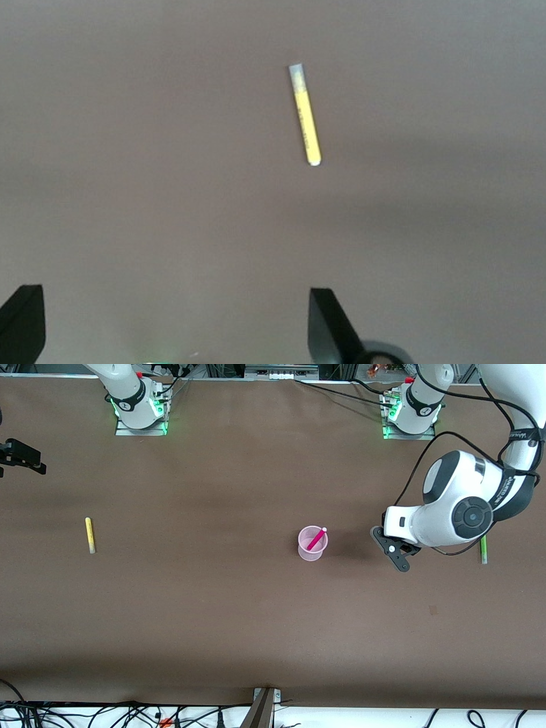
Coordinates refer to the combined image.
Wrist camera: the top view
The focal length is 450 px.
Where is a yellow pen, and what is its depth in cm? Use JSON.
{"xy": [304, 116], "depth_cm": 57.0}
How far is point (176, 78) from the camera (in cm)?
56.9
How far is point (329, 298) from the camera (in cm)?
13.7
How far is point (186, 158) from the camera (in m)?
0.594
